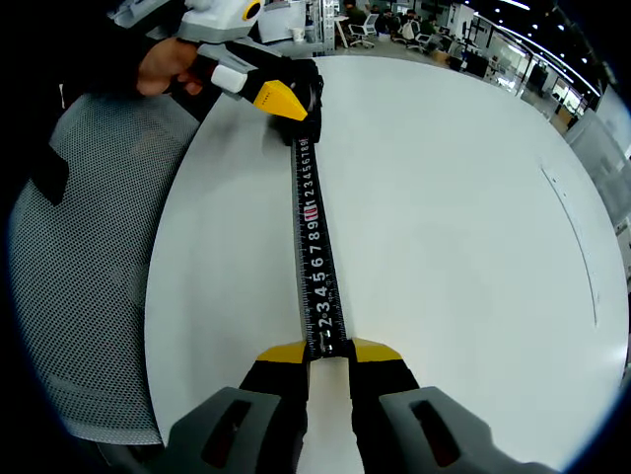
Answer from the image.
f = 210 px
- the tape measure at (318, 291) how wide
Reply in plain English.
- A gripper closing on the tape measure at (318, 291) needs an opening of about 2.4 cm.
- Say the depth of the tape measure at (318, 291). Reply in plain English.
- In this image, the depth of the tape measure at (318, 291) is roughly 12.5 cm.
